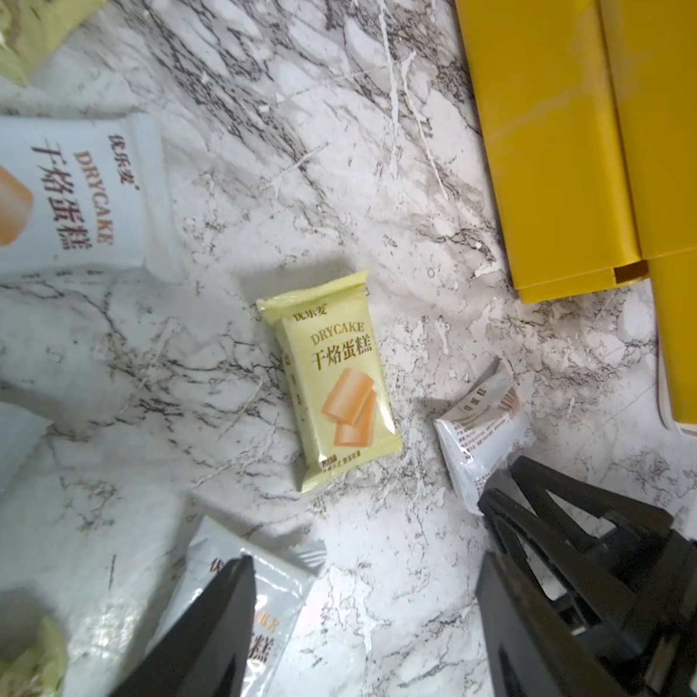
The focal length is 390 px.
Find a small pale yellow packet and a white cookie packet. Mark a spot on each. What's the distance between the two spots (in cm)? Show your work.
Small pale yellow packet: pixel (320, 320), depth ~ 15.9 cm
White cookie packet: pixel (483, 429), depth ~ 20.8 cm
Gap in the image plane ~ 9.5 cm
Depth gap = 20.8 - 15.9 = 4.9 cm
Distance = sqrt(gap in the image plane**2 + depth gap**2) = sqrt(9.5**2 + 4.9**2) = 10.7 cm
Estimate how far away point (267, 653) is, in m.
0.143
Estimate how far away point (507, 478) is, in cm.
24.2
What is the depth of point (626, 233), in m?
0.193
